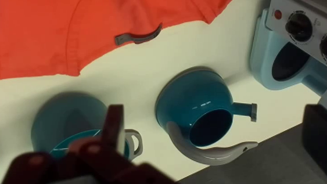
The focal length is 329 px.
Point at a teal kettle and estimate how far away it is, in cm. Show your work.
Position in the image: (192, 96)
Endpoints: (164, 85), (246, 150)
Apparent size = sqrt((246 - 164)^2 + (150 - 85)^2) = 105 px
Physical size ≈ 15.1 cm
Distance from the camera = focal length * physical size / apparent size = 329 * 15.1 / 105 = 47.3 cm
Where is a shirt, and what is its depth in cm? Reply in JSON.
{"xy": [29, 2], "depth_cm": 34.0}
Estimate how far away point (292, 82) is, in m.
0.566
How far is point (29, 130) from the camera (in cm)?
44.6
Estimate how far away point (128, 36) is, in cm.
42.2
